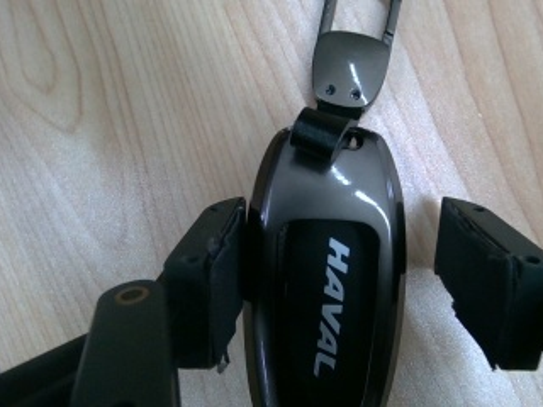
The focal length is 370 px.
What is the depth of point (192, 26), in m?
0.108
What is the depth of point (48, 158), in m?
0.107
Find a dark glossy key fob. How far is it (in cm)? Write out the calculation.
Location: (326, 221)
Endpoints: (250, 266), (404, 266)
Span in pixels = 404 − 250 = 154 px
True span ≈ 3.3 cm
Distance from the camera = focal length × true span ÷ span in pixels = 370 × 3.3 ÷ 154 = 7.9 cm
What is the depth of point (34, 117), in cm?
10.7
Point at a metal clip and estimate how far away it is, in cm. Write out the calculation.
Location: (350, 60)
Endpoints: (317, 46), (388, 61)
Span in pixels = √((388 − 317)² + (61 − 46)²) = 73 px
True span ≈ 2.0 cm
Distance from the camera = focal length × true span ÷ span in pixels = 370 × 2.0 ÷ 73 = 10.1 cm
